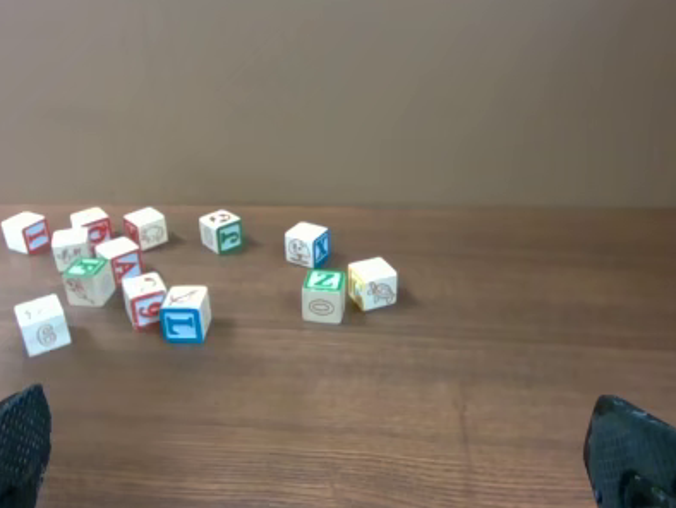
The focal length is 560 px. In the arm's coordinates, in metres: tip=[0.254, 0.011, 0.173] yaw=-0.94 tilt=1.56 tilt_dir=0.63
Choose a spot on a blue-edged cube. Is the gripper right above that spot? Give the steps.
Blue-edged cube: at (184, 311)
Spot straight below the gripper: below the picture
Offset right in the picture ≈ -0.102 m
Offset up in the picture ≈ 0.270 m
Picture right, in the arm's axes = (cos(yaw), sin(yaw)) = (cos(-0.94), sin(-0.94)) = (0.590, -0.808)
Picture up, in the arm's axes = (-sin(yaw), cos(yaw)) = (0.808, 0.590)
Move = offset right * picture right + offset up * picture up = -0.102 * (0.590, -0.808) + 0.270 * (0.808, 0.590) = (0.158, 0.242) m
New position = tip + move = (0.254, 0.011) + (0.158, 0.242) = (0.412, 0.253) m
Length of the move = sqrt(0.158^2 + 0.242^2) = 0.289 m
Lined up (within 0.02 m)? 0.289 >= 0.02, so no
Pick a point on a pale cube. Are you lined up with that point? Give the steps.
Pale cube: at (40, 314)
Spot straight below the gripper: below the picture
Offset right in the picture ≈ -0.205 m
Offset up in the picture ≈ 0.261 m
Picture right, in the arm's axes = (cos(yaw), sin(yaw)) = (cos(-0.94), sin(-0.94)) = (0.590, -0.808)
Picture up, in the arm's axes = (-sin(yaw), cos(yaw)) = (0.808, 0.590)
Move = offset right * picture right + offset up * picture up = -0.205 * (0.590, -0.808) + 0.261 * (0.808, 0.590) = (0.090, 0.320) m
New position = tip + move = (0.254, 0.011) + (0.090, 0.320) = (0.344, 0.331) m
Length of the move = sqrt(0.090^2 + 0.320^2) = 0.332 m
Lined up (within 0.02 m)? 0.332 >= 0.02, so no
